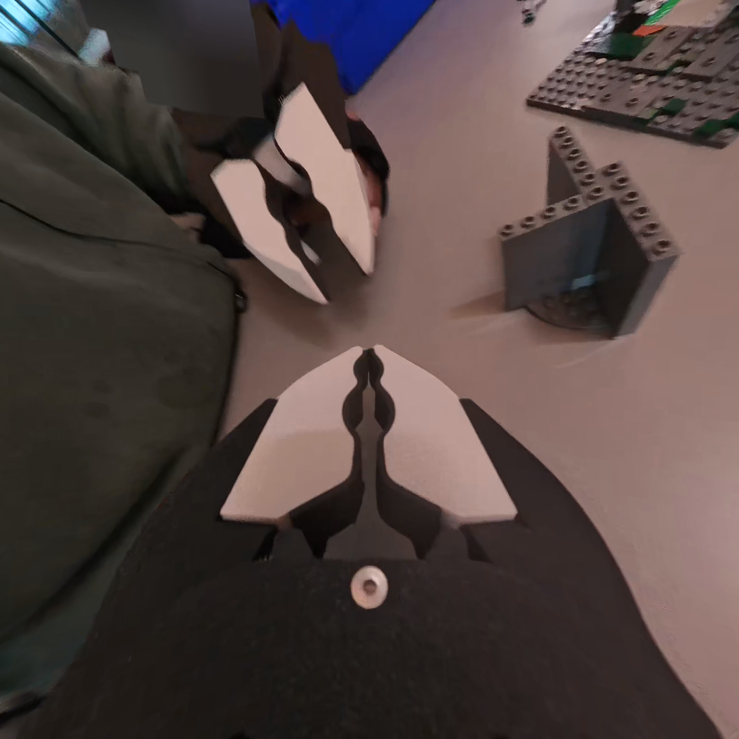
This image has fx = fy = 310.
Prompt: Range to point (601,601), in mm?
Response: 51

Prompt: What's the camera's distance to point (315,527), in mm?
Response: 69

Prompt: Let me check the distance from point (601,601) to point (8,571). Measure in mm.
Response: 264

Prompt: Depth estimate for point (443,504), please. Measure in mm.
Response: 66

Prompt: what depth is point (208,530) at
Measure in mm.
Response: 61

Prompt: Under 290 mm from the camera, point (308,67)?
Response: yes

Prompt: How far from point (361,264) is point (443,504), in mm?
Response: 123

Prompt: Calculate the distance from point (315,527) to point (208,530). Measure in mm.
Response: 21

